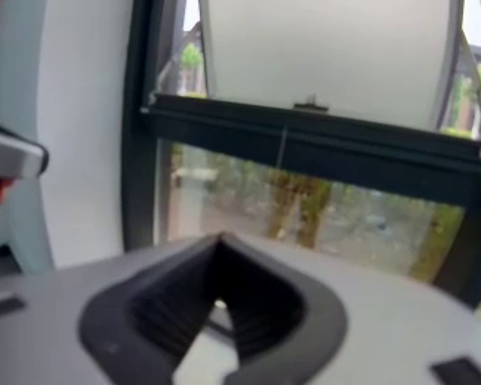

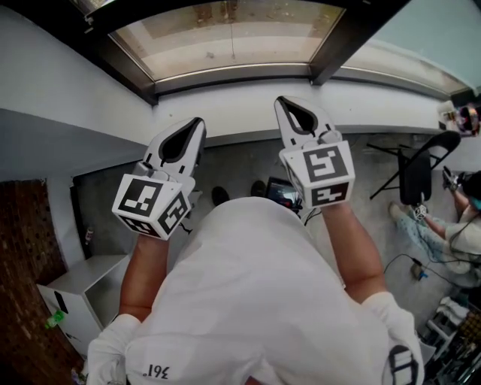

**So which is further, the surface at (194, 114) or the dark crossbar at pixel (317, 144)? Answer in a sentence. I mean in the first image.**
As for the surface at (194, 114) and the dark crossbar at pixel (317, 144), the farther away is the surface at (194, 114).

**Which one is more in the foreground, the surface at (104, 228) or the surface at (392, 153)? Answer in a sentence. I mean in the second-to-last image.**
Measured from the camera, the closer of the surface at (104, 228) and the surface at (392, 153) is the surface at (392, 153).

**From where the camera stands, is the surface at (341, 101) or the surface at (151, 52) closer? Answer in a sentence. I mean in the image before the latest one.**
Of the surface at (151, 52) and the surface at (341, 101), the one nearer the lens is the surface at (151, 52).

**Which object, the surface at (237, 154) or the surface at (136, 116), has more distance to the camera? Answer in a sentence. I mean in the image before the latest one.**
Comparing the surface at (136, 116) and the surface at (237, 154), the more distant object is the surface at (136, 116).

